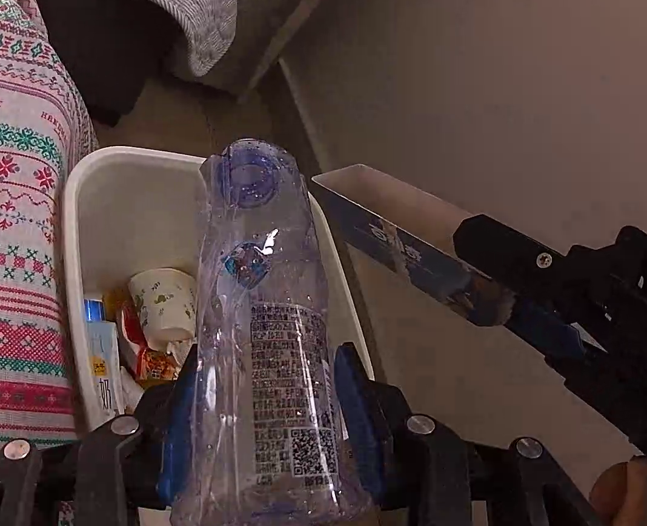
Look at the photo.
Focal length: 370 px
Query: distance from the spot at pixel (186, 421) to the spot at pixel (120, 442)? (Unit: cm) Number only.
Result: 1.8
Query: Report the point-to-point distance between the spot at pixel (467, 245) and the spot at pixel (545, 88). (Unit: cm) Number only.
Result: 46.6
Query: Which of these two is further from the camera: the spot at pixel (186, 421), the spot at pixel (509, 96)?
Result: spot at pixel (509, 96)
Query: What's the additional depth of the spot at pixel (545, 88) compared with the spot at pixel (120, 442)? (Unit: cm) Number only.
Result: 35.4
Query: What is the distance between the camera and the spot at pixel (512, 25)? (Unit: cm) Number only.
Result: 43.5
Query: Camera distance of the spot at pixel (467, 245)? (Unit: cm) Number only.
Result: 12.3
